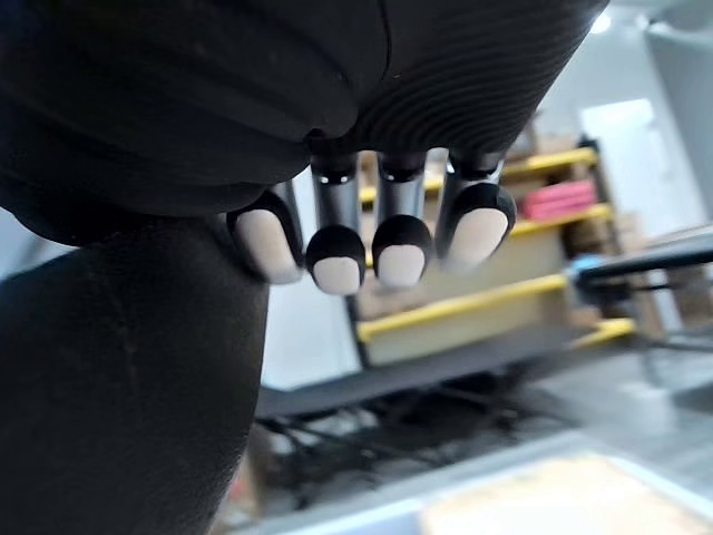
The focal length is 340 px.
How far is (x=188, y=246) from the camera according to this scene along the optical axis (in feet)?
0.242

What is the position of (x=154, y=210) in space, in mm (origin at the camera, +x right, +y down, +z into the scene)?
(-38, -14, 66)

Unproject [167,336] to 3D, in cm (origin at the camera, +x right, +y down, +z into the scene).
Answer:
(-3.7, 1.1, 6.8)

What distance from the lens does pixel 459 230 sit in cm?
9.8

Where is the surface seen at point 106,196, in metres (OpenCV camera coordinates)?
(-0.043, -0.015, 0.060)

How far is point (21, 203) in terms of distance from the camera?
64 millimetres

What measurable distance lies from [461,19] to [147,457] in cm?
9.4

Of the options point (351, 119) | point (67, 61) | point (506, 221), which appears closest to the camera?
point (67, 61)

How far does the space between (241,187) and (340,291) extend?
0.051 meters

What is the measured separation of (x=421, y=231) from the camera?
107mm

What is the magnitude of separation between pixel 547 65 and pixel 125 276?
9.0 cm

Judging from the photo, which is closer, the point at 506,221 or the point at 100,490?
the point at 100,490

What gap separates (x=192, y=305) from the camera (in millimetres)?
71

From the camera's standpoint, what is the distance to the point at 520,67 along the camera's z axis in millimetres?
60

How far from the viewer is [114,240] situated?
0.065 m

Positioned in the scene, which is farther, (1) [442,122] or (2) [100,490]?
(1) [442,122]

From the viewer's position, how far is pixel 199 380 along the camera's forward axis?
0.072 metres

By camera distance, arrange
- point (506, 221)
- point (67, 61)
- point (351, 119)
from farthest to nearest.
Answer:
point (506, 221)
point (351, 119)
point (67, 61)

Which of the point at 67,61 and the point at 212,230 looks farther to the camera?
the point at 212,230

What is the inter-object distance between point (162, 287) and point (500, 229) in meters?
0.087

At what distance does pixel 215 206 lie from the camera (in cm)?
7.2

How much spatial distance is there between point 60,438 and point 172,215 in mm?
43
